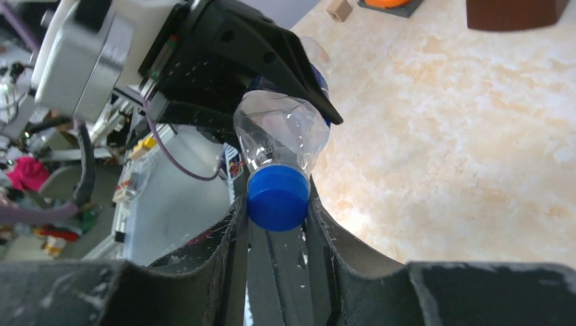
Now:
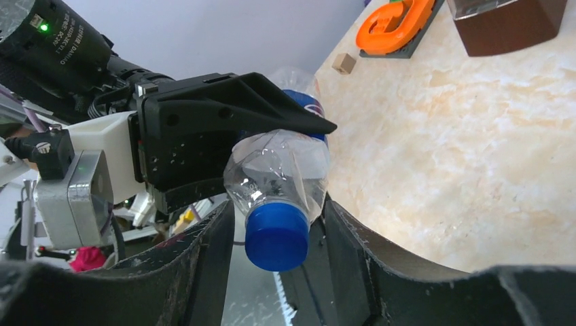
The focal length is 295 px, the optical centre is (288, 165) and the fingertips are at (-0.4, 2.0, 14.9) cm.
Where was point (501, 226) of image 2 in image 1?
[457, 198]
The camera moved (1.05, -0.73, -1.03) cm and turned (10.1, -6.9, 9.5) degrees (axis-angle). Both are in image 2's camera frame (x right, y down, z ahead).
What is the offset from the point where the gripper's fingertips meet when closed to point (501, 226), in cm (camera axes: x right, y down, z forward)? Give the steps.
Same point in image 1: (457, 198)
Lens distortion: small, but the parallax is too slight for a reliable depth
Depth ≈ 28.7 cm
Right of the camera ≈ 21.1 cm
Down from the camera ≈ 6.1 cm
From the fingertips = (right, down, depth) − fingertips = (21.1, 6.1, 28.7) − (-0.4, 2.0, 14.9) = (21.5, 4.1, 13.8) cm
Between the fingers? no
